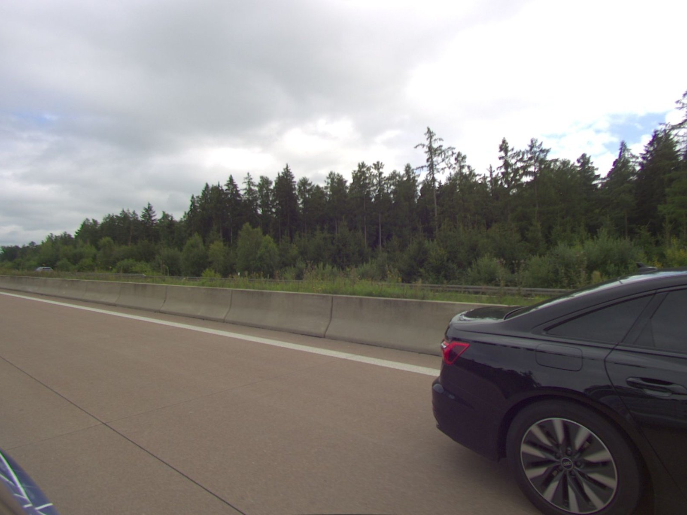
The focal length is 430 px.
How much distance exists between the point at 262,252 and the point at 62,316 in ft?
169

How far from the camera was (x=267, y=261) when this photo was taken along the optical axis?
62002 millimetres

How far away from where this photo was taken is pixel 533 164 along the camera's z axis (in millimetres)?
77752

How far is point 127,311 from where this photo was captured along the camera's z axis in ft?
45.0

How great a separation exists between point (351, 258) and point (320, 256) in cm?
437

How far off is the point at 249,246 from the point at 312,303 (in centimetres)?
5913

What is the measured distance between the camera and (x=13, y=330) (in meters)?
10.1

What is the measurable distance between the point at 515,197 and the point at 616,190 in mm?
18977

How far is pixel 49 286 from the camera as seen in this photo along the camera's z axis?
69.8 feet

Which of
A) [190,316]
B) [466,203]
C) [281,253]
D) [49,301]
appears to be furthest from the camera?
[281,253]

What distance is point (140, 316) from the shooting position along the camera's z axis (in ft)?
40.8

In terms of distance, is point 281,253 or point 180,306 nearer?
point 180,306

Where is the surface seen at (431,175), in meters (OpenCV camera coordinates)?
(15.46, -13.99, 74.91)

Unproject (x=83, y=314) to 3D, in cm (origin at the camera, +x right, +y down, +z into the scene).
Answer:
(-783, 166, 1306)

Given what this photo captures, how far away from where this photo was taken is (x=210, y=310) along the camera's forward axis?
1120 cm

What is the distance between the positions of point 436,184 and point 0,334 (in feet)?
233

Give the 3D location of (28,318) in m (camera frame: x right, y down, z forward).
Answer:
(-9.00, 1.68, 12.39)

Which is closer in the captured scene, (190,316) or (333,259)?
(190,316)

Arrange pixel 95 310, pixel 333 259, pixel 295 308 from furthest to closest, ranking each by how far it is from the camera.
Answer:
pixel 333 259, pixel 95 310, pixel 295 308

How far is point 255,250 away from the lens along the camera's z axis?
215 ft

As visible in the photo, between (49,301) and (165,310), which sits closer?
(165,310)

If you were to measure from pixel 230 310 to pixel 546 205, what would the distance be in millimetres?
77968

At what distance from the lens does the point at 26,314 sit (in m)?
13.2
